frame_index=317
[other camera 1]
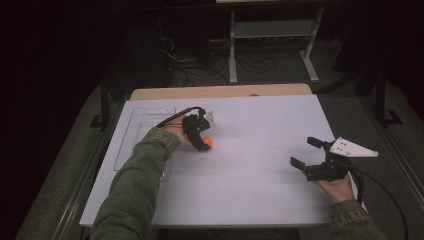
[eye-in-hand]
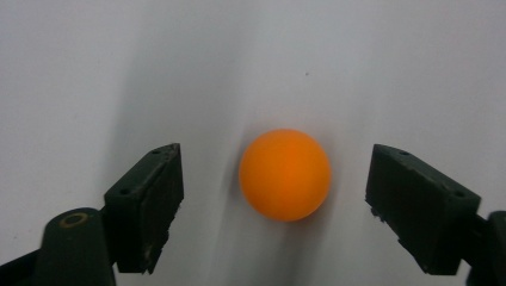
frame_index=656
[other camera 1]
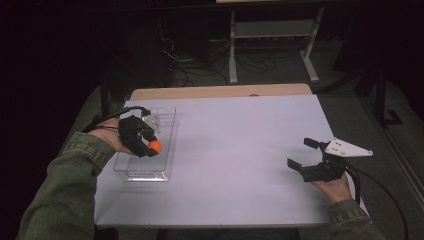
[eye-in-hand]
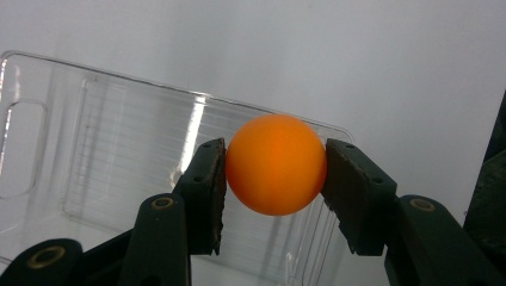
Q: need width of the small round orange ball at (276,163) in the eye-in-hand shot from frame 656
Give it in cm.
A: My estimate is 3cm.
